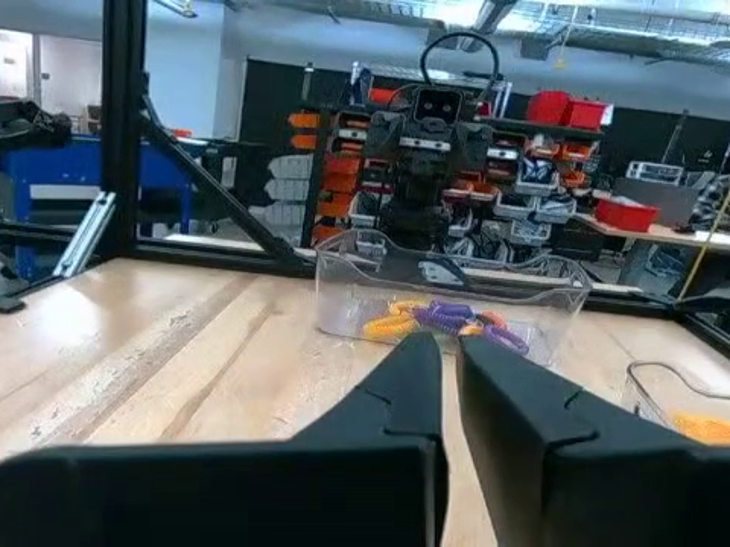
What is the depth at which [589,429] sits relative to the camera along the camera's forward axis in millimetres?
59

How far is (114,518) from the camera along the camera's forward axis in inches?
1.40

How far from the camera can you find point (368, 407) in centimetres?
6.7

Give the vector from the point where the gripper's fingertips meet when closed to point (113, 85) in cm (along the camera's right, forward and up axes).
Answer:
(-32.0, 50.2, 24.5)

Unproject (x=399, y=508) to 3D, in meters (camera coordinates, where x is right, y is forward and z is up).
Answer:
(0.003, 0.036, -0.017)

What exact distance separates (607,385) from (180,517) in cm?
50.1

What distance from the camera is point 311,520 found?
0.115ft

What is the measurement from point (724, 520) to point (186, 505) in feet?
0.125

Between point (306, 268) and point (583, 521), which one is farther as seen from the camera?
point (306, 268)

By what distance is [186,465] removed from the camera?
0.034 m

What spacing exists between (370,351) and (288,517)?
1.503ft

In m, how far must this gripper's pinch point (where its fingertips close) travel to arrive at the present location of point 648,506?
0.068

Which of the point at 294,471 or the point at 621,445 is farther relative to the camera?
the point at 621,445

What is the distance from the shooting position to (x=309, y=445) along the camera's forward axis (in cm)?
3.5

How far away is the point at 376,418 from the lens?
0.064 metres

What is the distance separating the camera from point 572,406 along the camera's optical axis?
65 millimetres

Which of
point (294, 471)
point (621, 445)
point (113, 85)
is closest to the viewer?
point (294, 471)

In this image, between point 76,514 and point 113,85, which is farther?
point 113,85

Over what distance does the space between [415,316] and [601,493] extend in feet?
1.417

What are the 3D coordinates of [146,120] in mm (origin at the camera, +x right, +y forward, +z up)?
(-275, 639, 193)

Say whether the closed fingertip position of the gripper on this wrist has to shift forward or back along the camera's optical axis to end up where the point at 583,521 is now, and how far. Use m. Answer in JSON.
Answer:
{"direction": "back", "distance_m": 0.059}

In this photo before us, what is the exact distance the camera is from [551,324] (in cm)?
48.4

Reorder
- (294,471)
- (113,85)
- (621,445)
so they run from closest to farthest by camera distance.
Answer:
1. (294,471)
2. (621,445)
3. (113,85)

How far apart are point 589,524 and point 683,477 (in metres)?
0.016

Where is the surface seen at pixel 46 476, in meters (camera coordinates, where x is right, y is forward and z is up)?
(-0.022, 0.035, -0.014)
